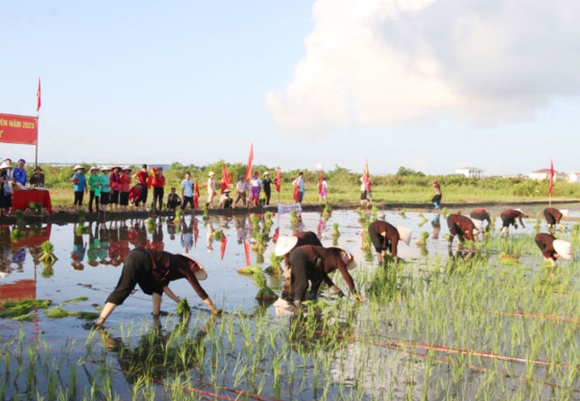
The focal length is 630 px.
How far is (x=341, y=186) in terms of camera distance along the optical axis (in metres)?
46.7

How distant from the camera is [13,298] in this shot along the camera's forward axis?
710 cm

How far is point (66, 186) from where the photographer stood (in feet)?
96.2

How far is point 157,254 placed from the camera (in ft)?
19.6

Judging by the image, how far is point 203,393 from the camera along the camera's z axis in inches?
176

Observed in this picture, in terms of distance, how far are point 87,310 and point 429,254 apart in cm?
711

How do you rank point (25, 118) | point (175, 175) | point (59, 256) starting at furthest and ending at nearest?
point (175, 175)
point (25, 118)
point (59, 256)

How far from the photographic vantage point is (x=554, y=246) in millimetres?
9594

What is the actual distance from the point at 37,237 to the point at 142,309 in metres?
6.67

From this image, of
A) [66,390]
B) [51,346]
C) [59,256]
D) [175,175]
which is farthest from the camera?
[175,175]

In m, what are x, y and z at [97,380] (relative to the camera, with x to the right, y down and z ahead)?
(-1.44, 1.34, 4.67)

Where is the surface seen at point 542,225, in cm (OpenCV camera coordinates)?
(787, 77, 1950)

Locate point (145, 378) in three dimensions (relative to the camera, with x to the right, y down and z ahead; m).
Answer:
(-1.06, 1.31, 4.59)

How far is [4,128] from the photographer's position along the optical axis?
15427mm

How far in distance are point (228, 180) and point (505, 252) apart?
11.6 meters

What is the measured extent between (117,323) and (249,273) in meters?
3.24

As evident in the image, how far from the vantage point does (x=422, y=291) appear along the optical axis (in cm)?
778

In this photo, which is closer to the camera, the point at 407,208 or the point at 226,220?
the point at 226,220

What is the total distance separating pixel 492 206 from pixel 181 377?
26.1 meters

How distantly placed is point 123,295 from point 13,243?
6.77 metres

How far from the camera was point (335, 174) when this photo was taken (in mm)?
52210

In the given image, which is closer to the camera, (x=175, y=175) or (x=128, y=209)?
(x=128, y=209)

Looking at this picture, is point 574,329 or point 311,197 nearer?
point 574,329
